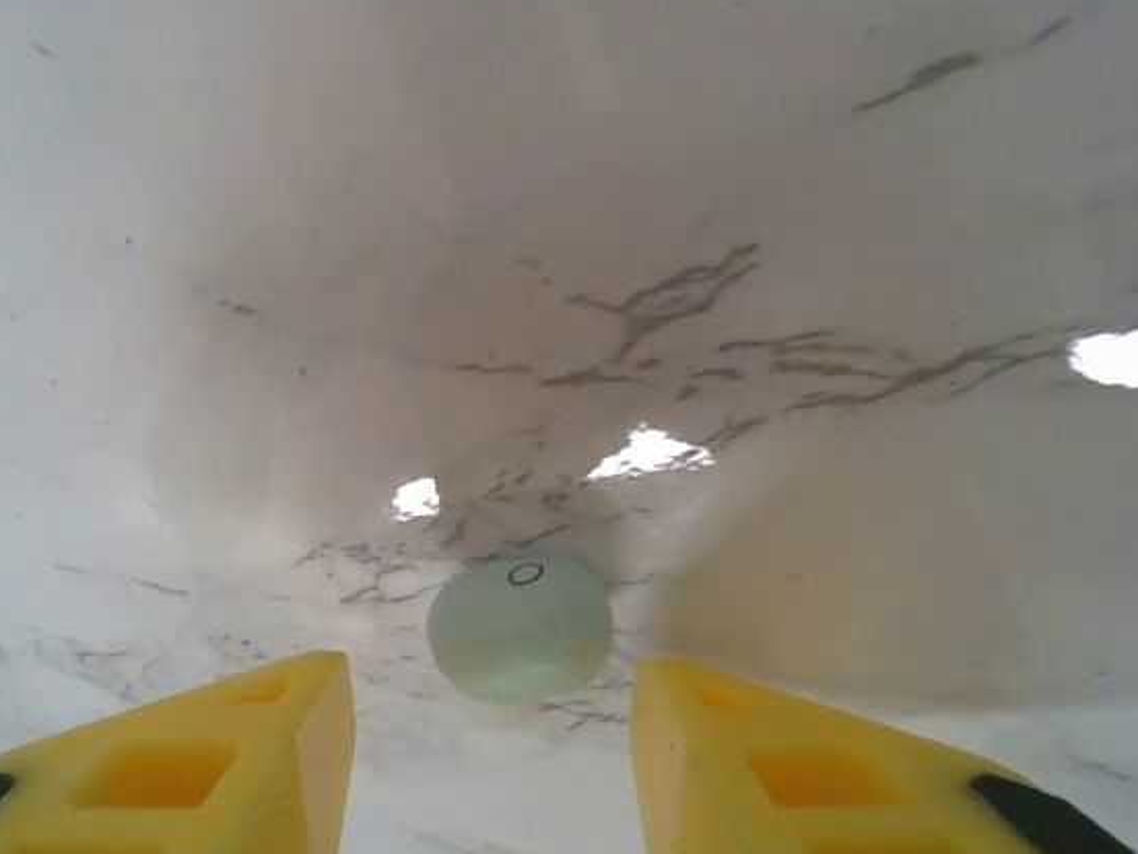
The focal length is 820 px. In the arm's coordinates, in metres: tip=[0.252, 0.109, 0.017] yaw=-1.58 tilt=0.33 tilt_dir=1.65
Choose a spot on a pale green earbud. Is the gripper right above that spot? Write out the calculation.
Pale green earbud: at (520, 630)
Where the gripper would land: (497, 678)
Gap right in the picture ≈ 0.003 m
Gap up in the picture ≈ 0.006 m
Picture right, in the arm's axes = (cos(yaw), sin(yaw)) = (cos(-1.58), sin(-1.58)) = (-0.009, -1.000)
Picture up, in the arm's axes = (-sin(yaw), cos(yaw)) = (1.000, -0.009)
Move = gap right × picture right + gap up × picture up = 0.003 × (-0.009, -1.000) + 0.006 × (1.000, -0.009) = (0.006, -0.003) m
Target = tip + move = (0.252, 0.109) + (0.006, -0.003) = (0.258, 0.106) m
Length of the move = √(0.006² + (-0.003)²) = 0.007 m
Lined up (within 0.02 m)? 0.007 < 0.02, so yes
